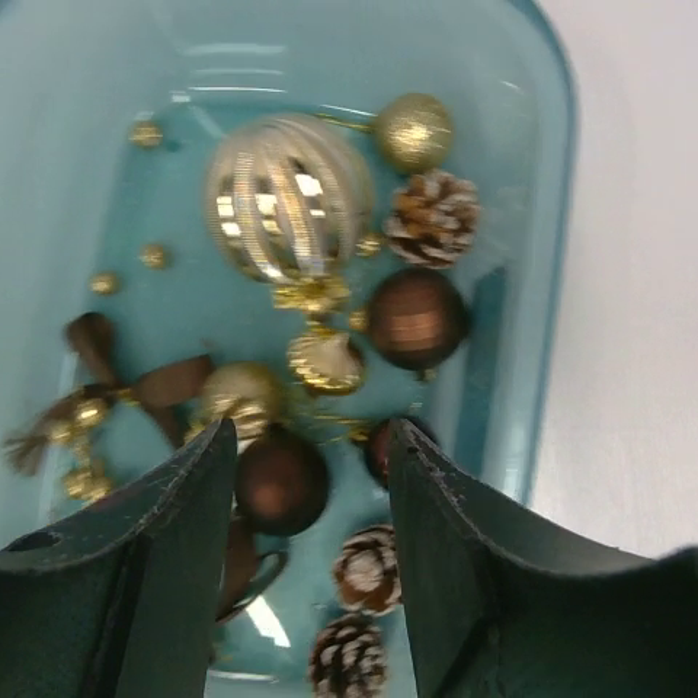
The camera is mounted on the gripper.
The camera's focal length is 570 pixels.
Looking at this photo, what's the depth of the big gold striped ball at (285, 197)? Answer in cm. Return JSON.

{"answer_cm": 24.3}

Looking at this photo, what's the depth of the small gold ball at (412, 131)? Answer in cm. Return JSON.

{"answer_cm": 27.3}

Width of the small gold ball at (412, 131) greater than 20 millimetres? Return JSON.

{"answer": true}

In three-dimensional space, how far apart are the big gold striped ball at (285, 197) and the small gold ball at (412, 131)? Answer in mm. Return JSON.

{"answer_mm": 77}

